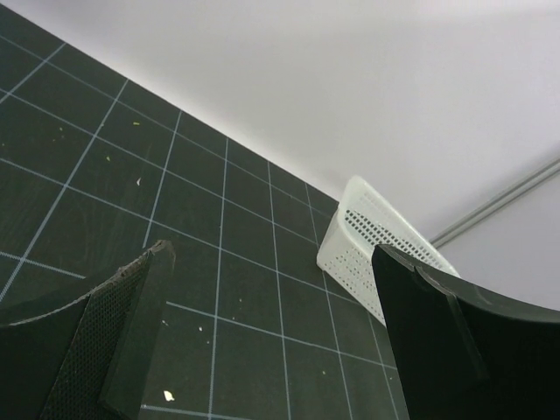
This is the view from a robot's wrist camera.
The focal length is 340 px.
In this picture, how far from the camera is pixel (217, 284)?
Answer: That's 447 mm.
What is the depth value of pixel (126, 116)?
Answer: Somewhere near 537 mm.
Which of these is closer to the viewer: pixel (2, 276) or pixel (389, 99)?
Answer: Pixel (2, 276).
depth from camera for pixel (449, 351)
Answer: Depth: 86 mm.
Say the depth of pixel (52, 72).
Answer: It's 492 mm away.
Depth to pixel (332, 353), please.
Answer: About 505 mm from the camera.
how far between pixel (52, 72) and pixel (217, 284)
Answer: About 390 mm, straight-line.
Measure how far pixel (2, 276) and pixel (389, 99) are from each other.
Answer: Best guess: 689 mm.
